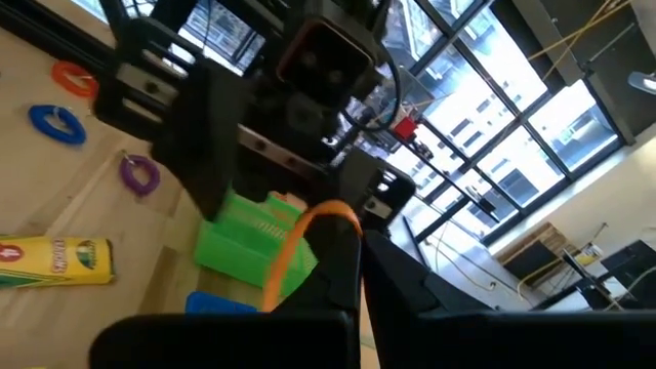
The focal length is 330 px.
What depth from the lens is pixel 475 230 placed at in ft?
15.79

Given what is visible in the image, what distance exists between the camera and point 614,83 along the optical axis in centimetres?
357.6

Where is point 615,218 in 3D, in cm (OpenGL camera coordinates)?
(378.0, -47.2, -441.5)

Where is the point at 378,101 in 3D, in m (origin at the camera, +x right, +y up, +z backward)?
(0.360, 0.666, -2.701)

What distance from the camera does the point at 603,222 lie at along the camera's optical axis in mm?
4471

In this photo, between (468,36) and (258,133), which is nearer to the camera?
(258,133)

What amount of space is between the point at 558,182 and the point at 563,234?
74.1cm

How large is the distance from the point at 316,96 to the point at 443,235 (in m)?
4.26

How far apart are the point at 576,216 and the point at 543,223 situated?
421 millimetres

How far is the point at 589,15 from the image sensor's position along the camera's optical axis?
125.55 inches

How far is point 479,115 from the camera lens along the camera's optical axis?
385.0cm

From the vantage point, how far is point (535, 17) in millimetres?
3178

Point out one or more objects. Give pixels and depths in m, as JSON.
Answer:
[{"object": "yellow packet", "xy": [56, 259], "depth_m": 0.247}]

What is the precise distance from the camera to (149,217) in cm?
35.0

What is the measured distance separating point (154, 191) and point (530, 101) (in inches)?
170.11

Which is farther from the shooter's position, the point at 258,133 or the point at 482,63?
the point at 482,63

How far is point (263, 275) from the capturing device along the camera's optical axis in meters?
0.37

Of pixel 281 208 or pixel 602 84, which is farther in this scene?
pixel 602 84
